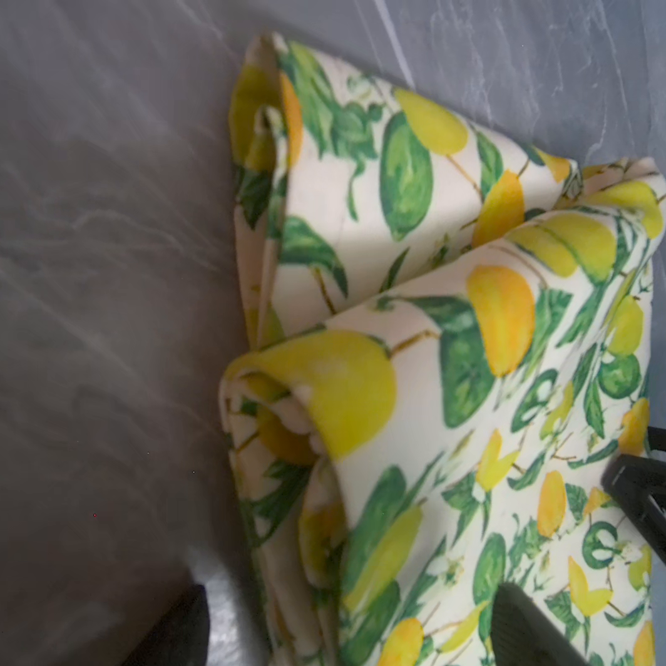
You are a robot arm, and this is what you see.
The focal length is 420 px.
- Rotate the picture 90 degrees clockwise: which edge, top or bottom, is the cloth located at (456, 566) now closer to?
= bottom
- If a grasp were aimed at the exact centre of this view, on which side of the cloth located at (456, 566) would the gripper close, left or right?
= left
